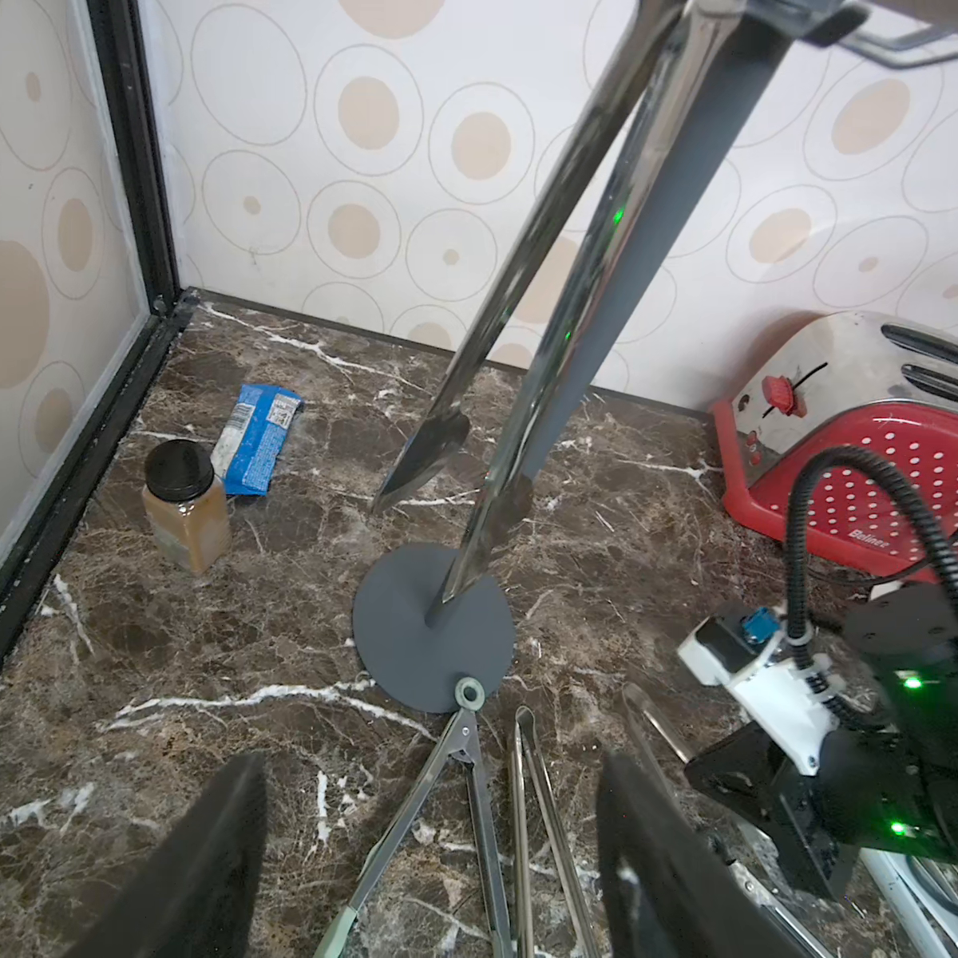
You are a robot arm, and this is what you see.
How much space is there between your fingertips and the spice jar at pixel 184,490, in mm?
About 310 millimetres.
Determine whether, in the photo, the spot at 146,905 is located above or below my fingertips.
Below.
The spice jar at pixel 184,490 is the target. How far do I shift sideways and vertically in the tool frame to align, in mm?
Left: 163 millimetres / down: 79 millimetres.
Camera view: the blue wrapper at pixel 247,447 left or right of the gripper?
Left.
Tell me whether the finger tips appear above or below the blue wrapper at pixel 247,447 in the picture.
Below.
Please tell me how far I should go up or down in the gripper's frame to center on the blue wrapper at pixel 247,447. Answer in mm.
Down: 112 millimetres.
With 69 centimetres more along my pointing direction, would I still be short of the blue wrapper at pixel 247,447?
No.
